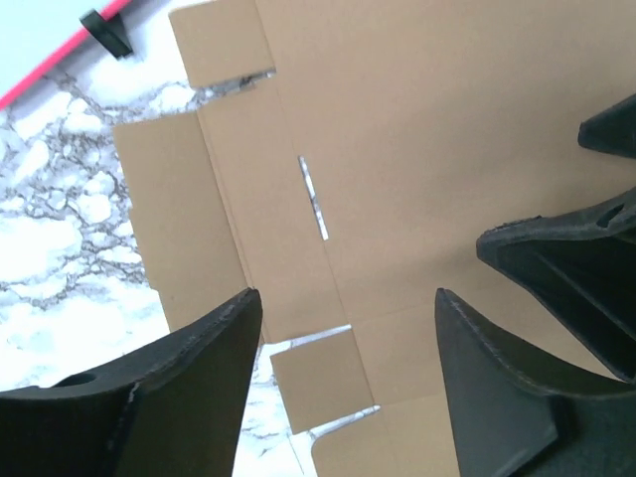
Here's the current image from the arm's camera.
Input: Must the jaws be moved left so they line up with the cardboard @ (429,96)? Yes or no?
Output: No
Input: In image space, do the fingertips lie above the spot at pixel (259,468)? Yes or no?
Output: Yes
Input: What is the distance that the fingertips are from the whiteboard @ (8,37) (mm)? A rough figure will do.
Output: ~320mm
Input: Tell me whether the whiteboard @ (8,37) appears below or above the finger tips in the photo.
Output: Above
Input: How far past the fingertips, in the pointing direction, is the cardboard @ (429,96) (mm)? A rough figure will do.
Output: ~167mm
